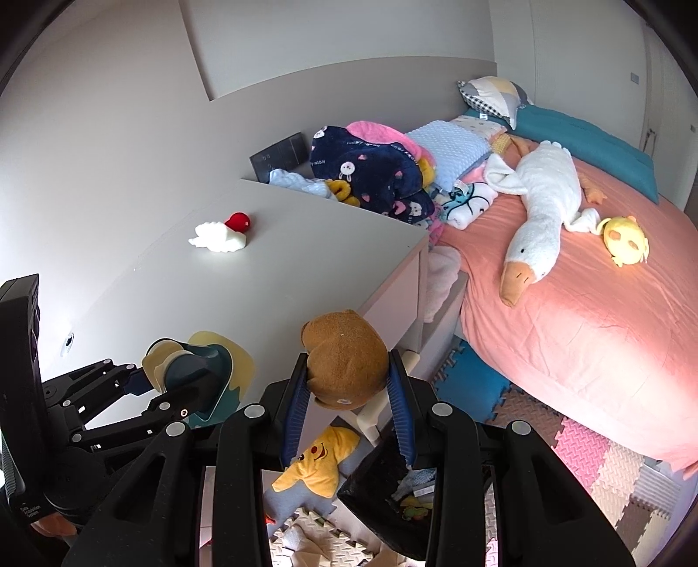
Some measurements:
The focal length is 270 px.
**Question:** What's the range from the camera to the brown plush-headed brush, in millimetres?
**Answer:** Somewhere near 105 mm.

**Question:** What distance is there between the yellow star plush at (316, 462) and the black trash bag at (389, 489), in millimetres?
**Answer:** Roughly 248 mm in a straight line.

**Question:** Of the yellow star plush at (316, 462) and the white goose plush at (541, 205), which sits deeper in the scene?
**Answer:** My answer is the yellow star plush.

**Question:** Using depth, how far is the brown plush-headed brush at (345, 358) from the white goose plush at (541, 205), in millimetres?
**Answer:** approx 810 mm

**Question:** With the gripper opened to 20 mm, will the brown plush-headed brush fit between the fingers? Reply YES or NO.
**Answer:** NO

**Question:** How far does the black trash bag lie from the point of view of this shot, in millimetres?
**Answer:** The depth is 665 mm.

